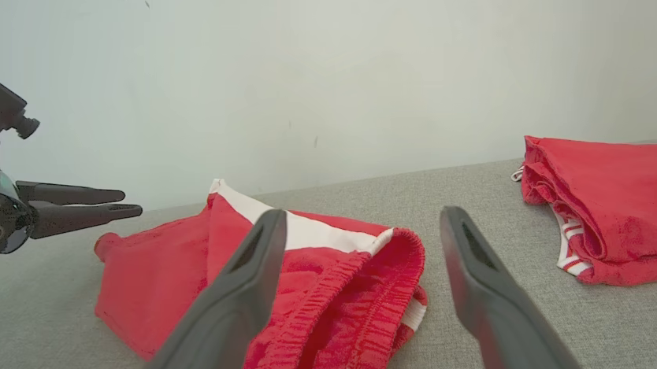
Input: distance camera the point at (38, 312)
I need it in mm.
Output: Roughly 343 millimetres
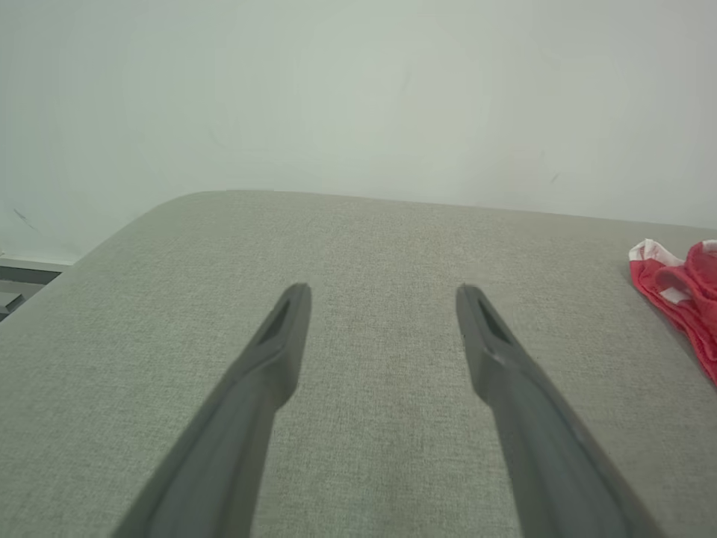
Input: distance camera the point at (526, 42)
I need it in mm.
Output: Roughly 526 millimetres
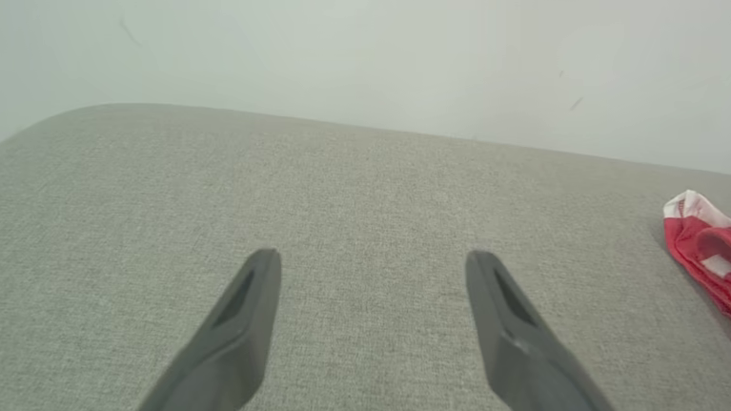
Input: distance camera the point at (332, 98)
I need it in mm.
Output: Roughly 640 millimetres
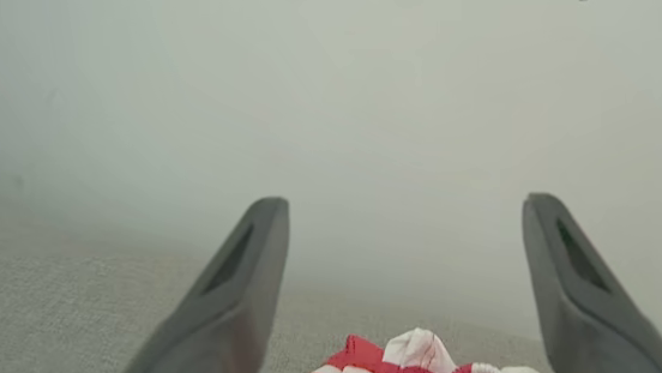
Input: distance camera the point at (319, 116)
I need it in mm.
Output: Roughly 484 millimetres
